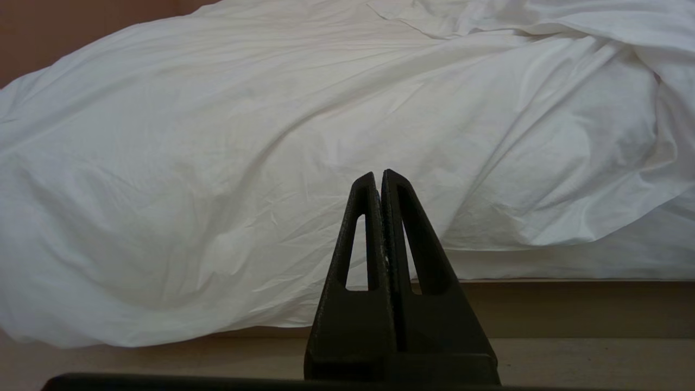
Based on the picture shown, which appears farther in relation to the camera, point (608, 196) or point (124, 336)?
point (124, 336)

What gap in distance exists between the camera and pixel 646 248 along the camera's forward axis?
0.52 meters

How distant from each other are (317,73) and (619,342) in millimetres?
916

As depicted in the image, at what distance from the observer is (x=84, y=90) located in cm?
51.6

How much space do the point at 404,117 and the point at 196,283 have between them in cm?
35.1

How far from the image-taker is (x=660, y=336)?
32.39 inches

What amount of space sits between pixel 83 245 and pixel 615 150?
689mm

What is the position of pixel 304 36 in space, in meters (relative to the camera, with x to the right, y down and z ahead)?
(-0.083, -0.313, 0.674)

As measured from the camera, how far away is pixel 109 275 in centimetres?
49.9

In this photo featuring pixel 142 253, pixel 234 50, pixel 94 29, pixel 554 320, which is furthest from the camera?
pixel 94 29

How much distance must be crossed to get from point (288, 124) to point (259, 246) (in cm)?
15.5

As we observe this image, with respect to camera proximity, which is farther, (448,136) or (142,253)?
(142,253)

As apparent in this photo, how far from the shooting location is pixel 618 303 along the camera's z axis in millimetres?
741

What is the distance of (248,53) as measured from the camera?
54.2cm

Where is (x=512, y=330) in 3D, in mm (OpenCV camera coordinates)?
(381, 304, 807)

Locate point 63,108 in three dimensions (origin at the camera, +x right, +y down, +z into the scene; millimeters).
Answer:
(-408, -130, 504)

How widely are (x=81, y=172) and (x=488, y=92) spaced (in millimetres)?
527

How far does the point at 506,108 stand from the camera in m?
0.40

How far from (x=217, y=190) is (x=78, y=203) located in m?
0.21

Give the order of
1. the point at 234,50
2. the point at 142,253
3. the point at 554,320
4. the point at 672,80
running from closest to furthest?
the point at 672,80 < the point at 142,253 < the point at 234,50 < the point at 554,320

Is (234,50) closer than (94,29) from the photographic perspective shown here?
Yes

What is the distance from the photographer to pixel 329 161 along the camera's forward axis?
16.03 inches

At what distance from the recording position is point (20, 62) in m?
1.27
